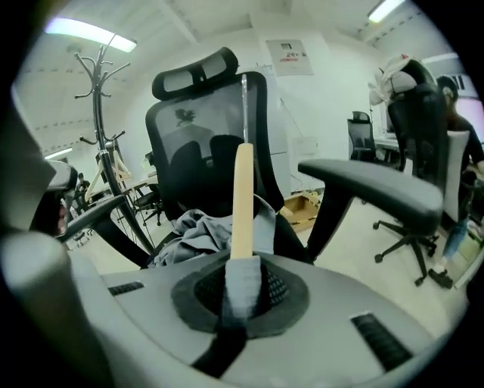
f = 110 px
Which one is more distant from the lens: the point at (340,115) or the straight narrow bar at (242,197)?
The point at (340,115).
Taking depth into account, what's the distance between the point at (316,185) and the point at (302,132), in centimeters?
70.2 centimeters.
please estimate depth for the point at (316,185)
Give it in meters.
1.354 meters.
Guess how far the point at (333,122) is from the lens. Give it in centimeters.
104.8 centimeters.
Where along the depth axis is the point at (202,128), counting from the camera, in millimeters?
369 millimeters.
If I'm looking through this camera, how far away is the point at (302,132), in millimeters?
1154 millimeters.
